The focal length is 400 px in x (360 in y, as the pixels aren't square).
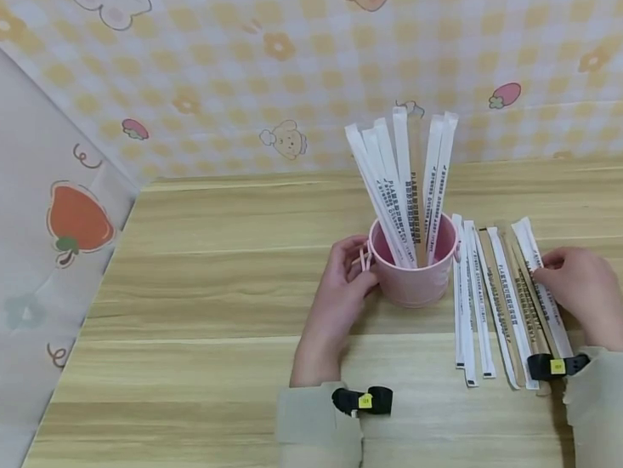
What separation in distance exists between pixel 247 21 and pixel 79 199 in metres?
0.337

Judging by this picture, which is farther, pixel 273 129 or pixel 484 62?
pixel 273 129

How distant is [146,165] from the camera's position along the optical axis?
2.230ft

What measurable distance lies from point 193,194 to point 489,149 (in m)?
0.463

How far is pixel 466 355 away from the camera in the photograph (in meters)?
0.417

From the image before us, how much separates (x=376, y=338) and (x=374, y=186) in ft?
0.656

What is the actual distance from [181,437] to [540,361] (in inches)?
15.66

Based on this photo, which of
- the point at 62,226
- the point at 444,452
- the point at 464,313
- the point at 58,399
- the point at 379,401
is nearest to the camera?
the point at 444,452

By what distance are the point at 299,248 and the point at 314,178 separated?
0.535ft

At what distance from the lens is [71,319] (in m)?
0.549

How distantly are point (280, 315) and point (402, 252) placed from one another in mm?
183

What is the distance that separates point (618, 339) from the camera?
315 mm

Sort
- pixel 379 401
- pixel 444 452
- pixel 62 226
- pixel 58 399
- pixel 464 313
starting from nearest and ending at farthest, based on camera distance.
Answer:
pixel 444 452 → pixel 379 401 → pixel 464 313 → pixel 58 399 → pixel 62 226

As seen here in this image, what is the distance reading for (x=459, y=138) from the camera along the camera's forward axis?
0.569 m

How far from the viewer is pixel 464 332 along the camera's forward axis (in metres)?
0.435

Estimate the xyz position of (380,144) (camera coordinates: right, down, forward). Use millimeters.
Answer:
(69, -100, 402)

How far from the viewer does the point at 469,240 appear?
20.06 inches

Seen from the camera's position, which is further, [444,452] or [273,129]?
[273,129]

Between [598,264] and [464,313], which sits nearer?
[598,264]

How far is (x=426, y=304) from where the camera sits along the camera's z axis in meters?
0.468

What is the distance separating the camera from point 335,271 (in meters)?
0.426

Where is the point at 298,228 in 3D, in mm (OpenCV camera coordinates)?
(-18, -9, 587)

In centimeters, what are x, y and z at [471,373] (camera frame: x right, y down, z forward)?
(17.5, 17.0, 40.4)
